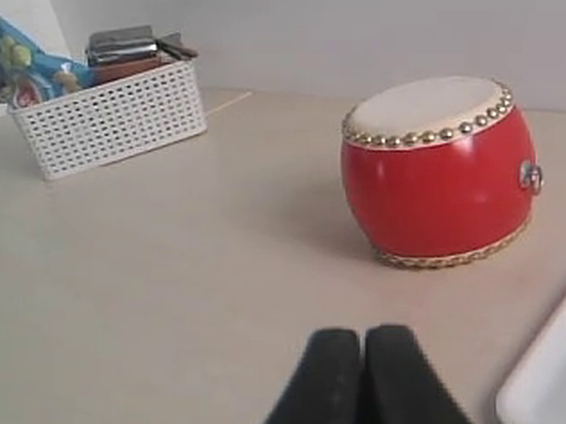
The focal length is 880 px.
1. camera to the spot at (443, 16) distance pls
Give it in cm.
Around 86.7 cm
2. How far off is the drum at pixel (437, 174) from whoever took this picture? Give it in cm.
Around 57.0 cm
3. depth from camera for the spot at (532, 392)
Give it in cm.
Around 46.6 cm
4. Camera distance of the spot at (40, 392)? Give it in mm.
Around 609 mm
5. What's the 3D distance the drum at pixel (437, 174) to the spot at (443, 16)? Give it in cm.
Around 34.8 cm
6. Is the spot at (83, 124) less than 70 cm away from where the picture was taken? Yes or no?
No
